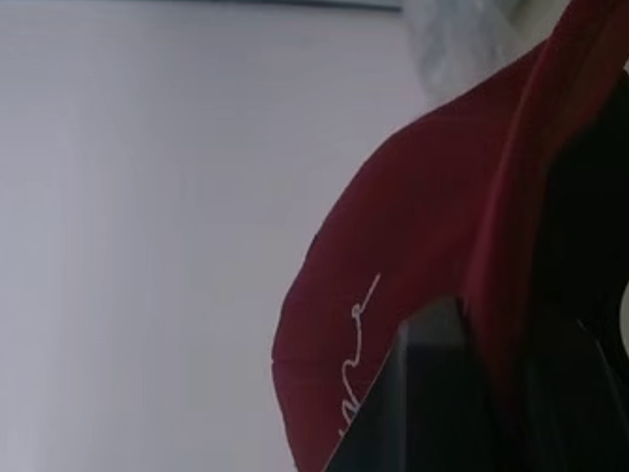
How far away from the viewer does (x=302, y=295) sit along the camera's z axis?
17.7 centimetres

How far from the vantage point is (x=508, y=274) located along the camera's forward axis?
77 mm

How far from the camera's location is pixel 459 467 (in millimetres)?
61

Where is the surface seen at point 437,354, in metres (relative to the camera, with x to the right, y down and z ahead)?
(0.012, 0.012, 0.071)

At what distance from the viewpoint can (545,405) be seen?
65mm

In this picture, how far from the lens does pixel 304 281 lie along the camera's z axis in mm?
177

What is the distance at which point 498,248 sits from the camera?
0.256 feet

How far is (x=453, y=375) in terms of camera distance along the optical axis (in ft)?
0.224

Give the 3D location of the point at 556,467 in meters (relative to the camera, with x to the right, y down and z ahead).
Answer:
(0.021, 0.020, 0.060)

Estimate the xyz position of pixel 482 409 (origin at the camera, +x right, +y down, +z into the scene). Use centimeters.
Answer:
(1.5, 1.6, 6.5)

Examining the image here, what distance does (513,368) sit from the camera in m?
0.071

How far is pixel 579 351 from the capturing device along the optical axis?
71mm
